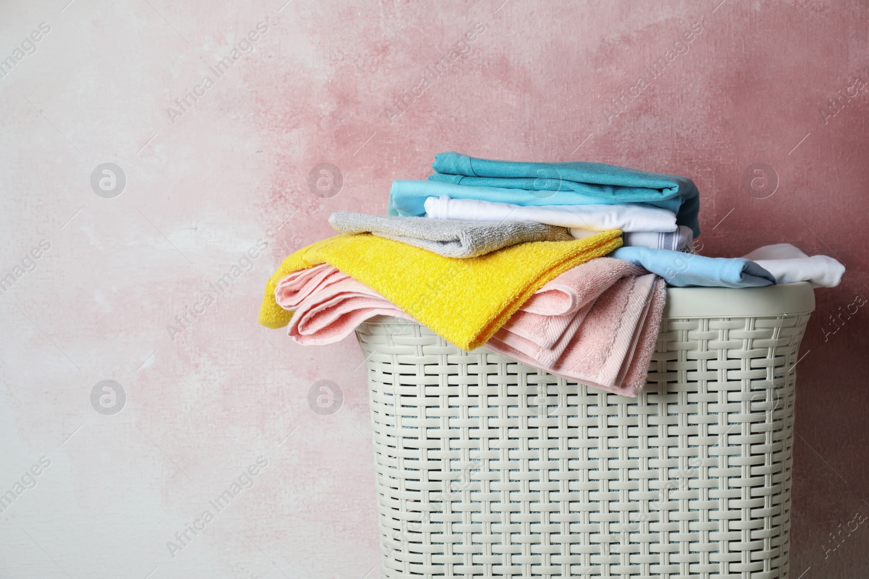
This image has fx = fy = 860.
[request] Please report the distance between the lens and the pile of folded laundry at pixel (525, 265). Use meters.
[reply] 0.785 metres.
[request] How long is the teal garment at pixel (434, 188) from one end to the other? Use meters.
[reply] Best guess, 0.314 metres.
[request] What is the longest measurement of the yellow towel at pixel (442, 279)? Use meters.
[reply] 0.328 metres.
